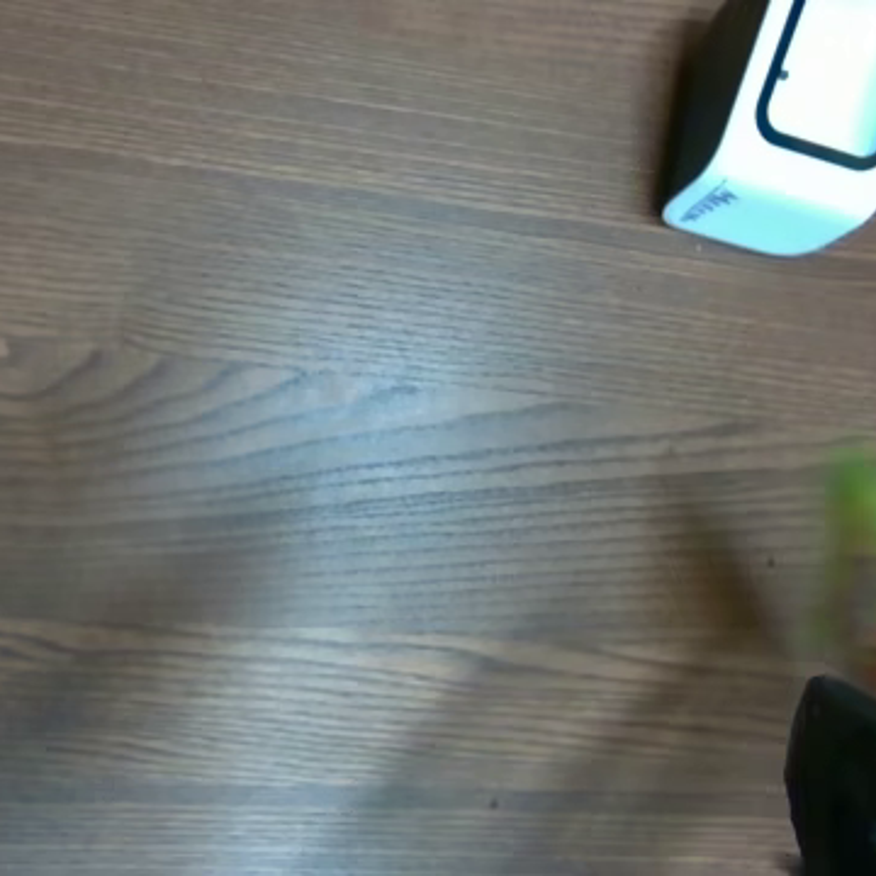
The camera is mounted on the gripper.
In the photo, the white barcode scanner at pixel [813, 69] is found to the right of the gripper.
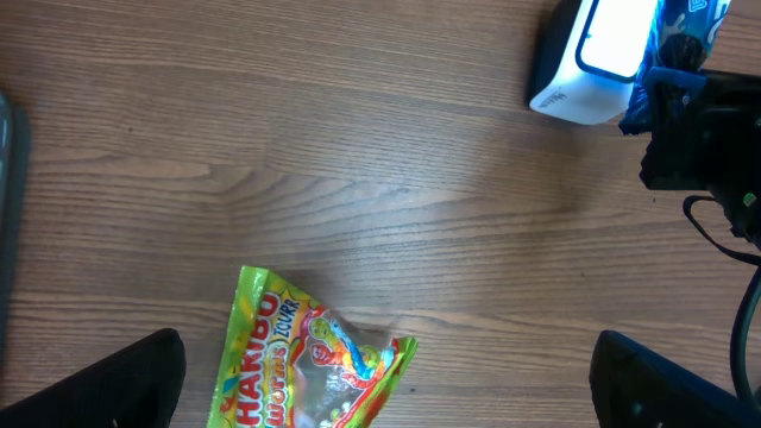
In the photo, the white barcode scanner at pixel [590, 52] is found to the right of the gripper.
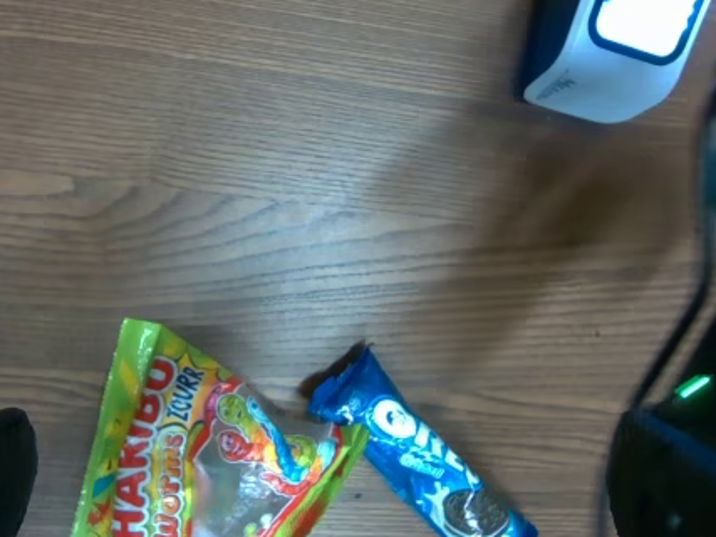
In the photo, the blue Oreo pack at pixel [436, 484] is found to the right of the gripper.
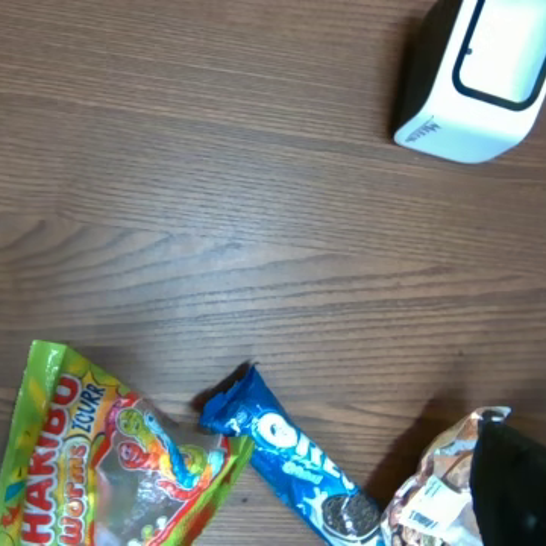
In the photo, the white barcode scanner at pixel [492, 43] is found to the right of the gripper.
